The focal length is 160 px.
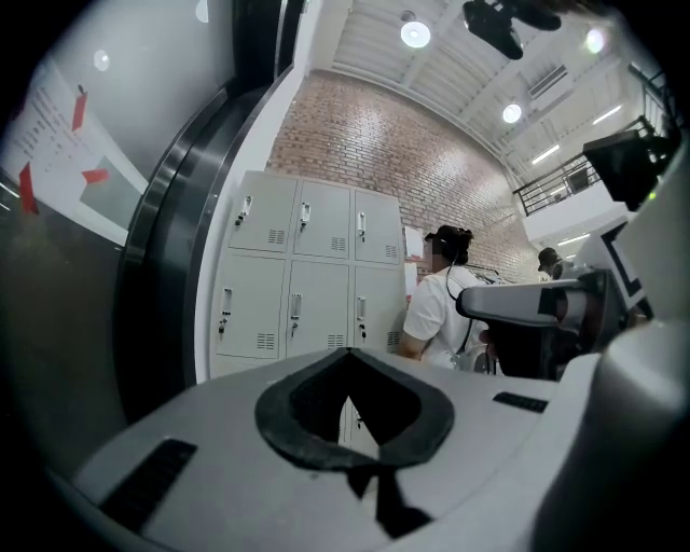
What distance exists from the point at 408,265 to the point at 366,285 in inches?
33.84

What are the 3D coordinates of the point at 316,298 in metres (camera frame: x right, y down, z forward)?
(-0.129, 0.106, 0.682)

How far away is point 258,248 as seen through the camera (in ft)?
2.125

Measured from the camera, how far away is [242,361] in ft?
1.747

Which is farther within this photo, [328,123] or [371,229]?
[328,123]

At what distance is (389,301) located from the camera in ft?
2.574

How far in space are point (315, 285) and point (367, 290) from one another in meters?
0.243

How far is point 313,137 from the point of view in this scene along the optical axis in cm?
139.0

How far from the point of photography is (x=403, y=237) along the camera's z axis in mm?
1484

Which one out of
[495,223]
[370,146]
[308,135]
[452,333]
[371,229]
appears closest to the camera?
[452,333]

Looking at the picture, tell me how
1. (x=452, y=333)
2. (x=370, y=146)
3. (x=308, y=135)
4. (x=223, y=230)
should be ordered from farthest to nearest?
(x=370, y=146)
(x=308, y=135)
(x=223, y=230)
(x=452, y=333)

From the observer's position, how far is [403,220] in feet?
4.940

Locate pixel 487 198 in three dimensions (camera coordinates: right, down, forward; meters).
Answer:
(2.777, -1.470, 2.436)

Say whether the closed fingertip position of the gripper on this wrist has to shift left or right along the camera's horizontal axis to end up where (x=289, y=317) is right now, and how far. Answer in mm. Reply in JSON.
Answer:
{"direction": "left", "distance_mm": 241}

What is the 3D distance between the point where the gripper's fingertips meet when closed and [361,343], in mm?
645

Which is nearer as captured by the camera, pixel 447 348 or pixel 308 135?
pixel 447 348

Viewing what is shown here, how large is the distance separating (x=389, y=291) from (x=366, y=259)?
0.661 ft

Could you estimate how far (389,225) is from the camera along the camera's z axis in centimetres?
88.6

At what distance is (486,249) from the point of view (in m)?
1.979

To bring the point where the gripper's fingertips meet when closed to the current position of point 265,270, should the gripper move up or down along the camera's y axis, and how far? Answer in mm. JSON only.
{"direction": "up", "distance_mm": 67}

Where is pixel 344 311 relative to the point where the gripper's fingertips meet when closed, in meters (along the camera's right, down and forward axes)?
(-0.018, 0.113, 0.596)

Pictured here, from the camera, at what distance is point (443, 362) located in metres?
0.539

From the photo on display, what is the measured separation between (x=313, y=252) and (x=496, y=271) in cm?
275.3

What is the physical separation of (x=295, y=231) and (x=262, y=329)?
0.448 meters

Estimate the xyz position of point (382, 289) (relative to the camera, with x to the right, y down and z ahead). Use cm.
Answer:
(17.5, 7.9, 78.6)

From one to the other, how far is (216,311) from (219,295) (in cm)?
6.3
